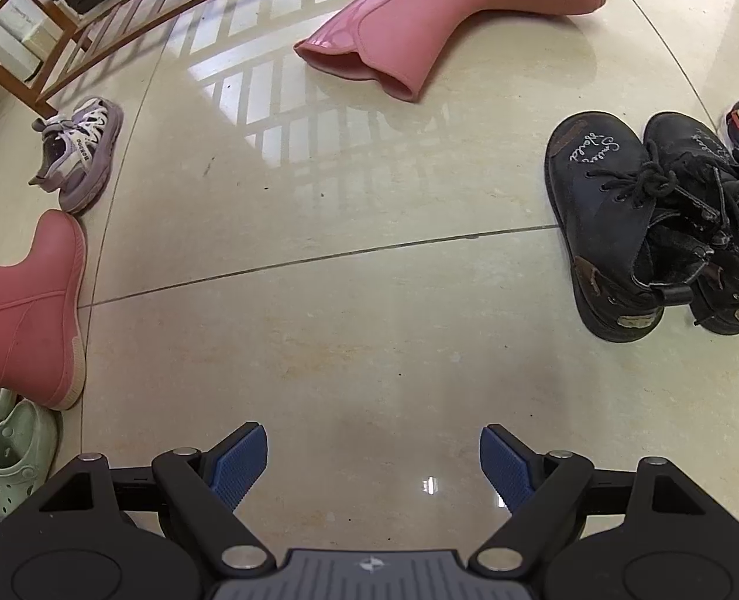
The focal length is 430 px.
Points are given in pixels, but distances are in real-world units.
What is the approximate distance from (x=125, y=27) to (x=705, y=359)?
0.808 metres

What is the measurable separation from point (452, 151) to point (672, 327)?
0.205m

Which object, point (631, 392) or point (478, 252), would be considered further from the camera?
point (478, 252)

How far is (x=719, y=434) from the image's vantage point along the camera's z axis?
202mm

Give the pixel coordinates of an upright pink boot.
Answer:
(17, 308)

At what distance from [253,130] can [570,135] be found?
0.922ft

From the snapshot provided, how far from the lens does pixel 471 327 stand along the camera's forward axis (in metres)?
0.273

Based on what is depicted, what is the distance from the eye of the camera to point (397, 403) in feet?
0.888

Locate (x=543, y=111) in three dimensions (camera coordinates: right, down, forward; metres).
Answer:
(0.139, -0.153, 0.307)

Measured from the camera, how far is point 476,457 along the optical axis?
0.247 metres

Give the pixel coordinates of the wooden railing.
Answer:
(64, 51)

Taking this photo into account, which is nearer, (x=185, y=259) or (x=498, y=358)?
(x=498, y=358)

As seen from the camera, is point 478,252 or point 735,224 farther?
point 478,252

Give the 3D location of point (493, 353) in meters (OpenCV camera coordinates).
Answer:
(0.078, 0.033, 0.264)

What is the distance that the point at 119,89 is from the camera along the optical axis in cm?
51.2

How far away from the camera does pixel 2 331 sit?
276 millimetres

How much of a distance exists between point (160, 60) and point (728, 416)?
738 millimetres

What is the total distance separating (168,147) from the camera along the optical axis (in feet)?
1.373

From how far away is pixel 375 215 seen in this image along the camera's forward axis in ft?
1.040
